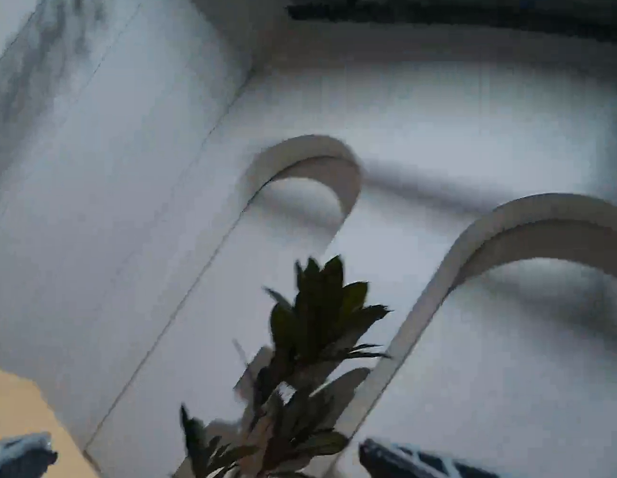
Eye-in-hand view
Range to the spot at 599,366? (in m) 1.630 meters
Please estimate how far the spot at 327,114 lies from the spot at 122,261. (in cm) 147.3 centimeters
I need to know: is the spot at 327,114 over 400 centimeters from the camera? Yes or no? no
